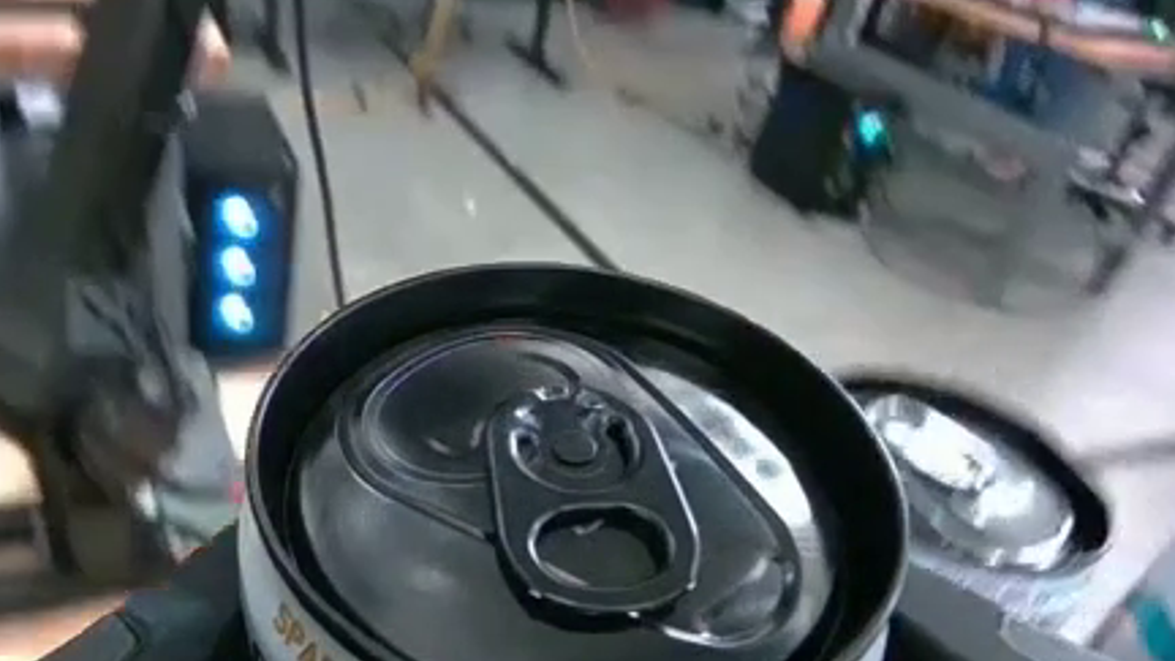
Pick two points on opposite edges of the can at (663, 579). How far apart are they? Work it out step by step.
Real size ≈ 5.3 cm
Edge pixels: (243, 579), (901, 579)
Size in the image = 901 − 243 = 658 px
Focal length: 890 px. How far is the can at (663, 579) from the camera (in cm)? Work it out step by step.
Distance from the camera = focal length × real size ÷ size in the image = 890 × 5.3 ÷ 658 = 7.2 cm
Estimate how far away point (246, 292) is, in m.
1.883
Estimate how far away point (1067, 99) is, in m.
2.652
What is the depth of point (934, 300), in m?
2.741
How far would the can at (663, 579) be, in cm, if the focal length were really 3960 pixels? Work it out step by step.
Distance from the camera = focal length × real size ÷ size in the image = 3960 × 5.3 ÷ 658 = 31.9 cm
